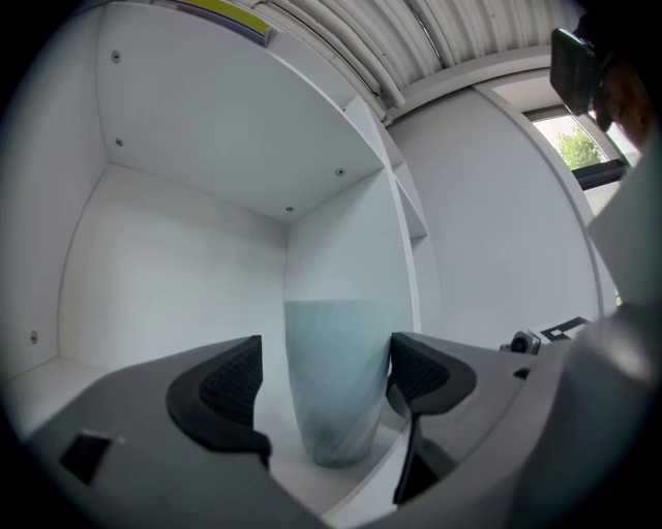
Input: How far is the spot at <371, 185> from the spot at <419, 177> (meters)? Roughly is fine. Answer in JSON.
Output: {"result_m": 0.85}
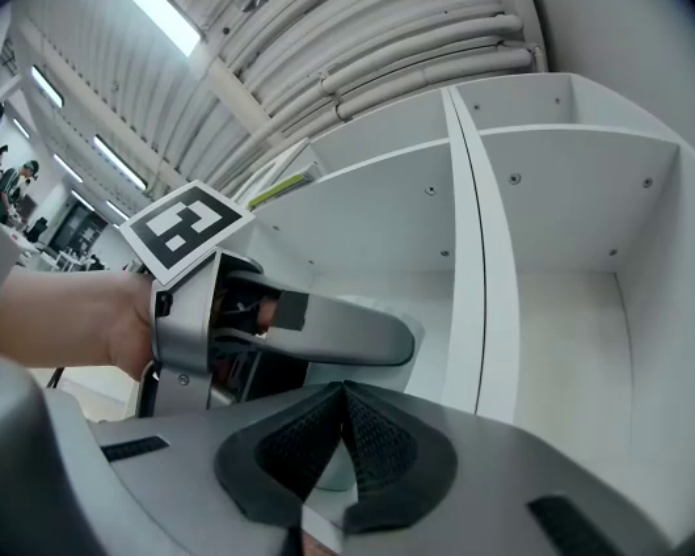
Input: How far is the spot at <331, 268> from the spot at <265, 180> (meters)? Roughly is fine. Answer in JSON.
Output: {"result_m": 0.27}
